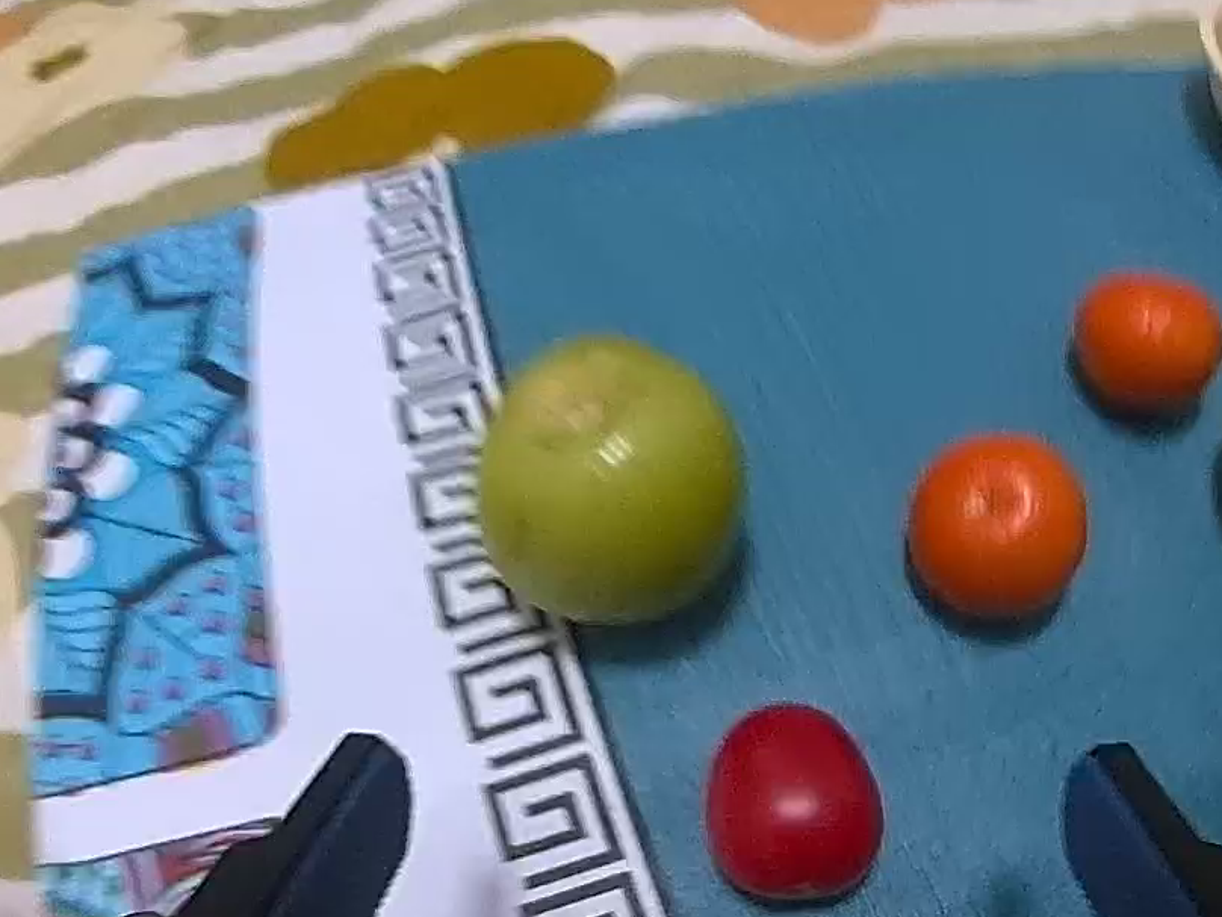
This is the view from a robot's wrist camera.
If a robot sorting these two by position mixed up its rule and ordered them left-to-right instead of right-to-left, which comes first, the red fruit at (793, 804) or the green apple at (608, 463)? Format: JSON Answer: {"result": "the green apple"}
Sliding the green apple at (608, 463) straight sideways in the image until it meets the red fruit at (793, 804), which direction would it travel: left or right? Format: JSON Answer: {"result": "right"}
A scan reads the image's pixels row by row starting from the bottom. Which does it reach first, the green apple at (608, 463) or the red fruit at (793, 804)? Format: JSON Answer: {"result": "the red fruit"}
